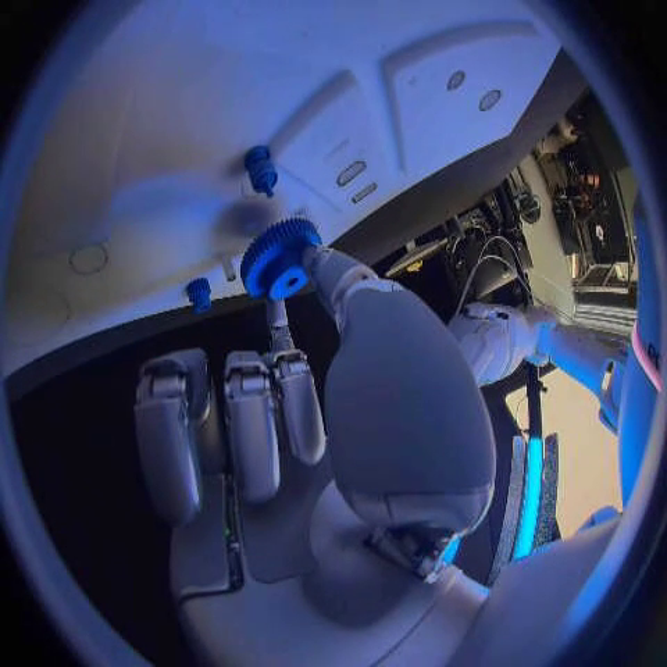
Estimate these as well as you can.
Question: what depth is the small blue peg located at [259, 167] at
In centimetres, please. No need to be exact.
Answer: 7 cm

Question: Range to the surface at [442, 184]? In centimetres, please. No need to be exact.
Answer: 21 cm

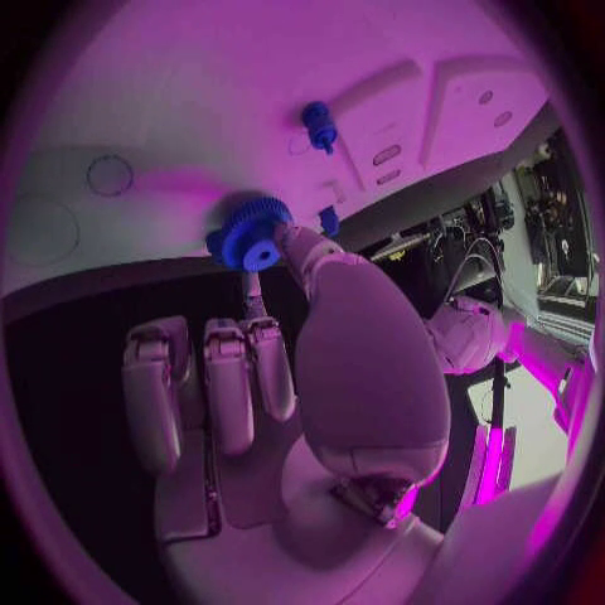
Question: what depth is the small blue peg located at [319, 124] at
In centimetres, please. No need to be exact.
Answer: 6 cm

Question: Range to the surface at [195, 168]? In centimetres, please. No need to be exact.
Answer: 7 cm

